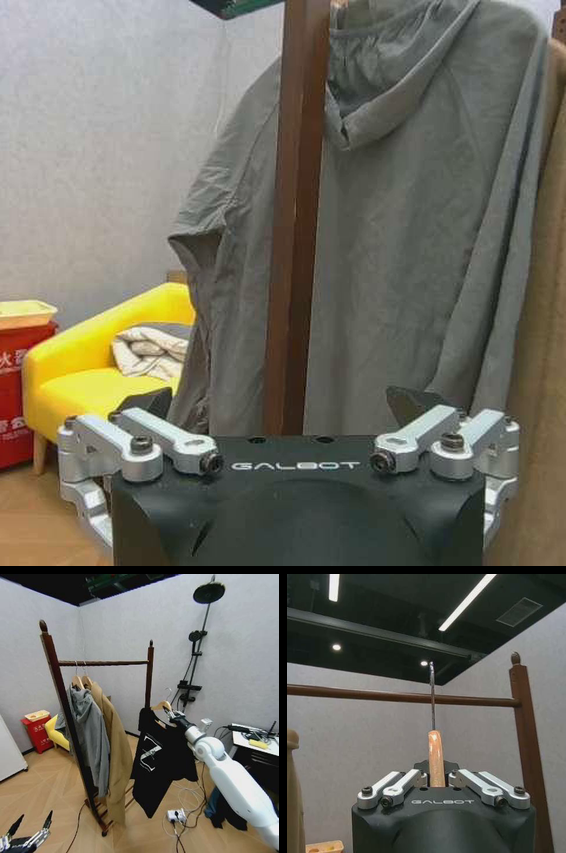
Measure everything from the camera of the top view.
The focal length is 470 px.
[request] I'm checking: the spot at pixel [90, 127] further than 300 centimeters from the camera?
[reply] no
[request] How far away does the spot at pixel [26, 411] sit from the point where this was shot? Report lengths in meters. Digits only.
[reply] 1.691
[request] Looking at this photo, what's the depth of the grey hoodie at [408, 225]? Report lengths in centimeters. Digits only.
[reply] 50.0
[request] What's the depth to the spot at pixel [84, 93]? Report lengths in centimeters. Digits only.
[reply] 201.1
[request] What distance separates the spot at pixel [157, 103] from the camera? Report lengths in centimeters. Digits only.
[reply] 232.7
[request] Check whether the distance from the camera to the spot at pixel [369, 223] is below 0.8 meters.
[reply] yes
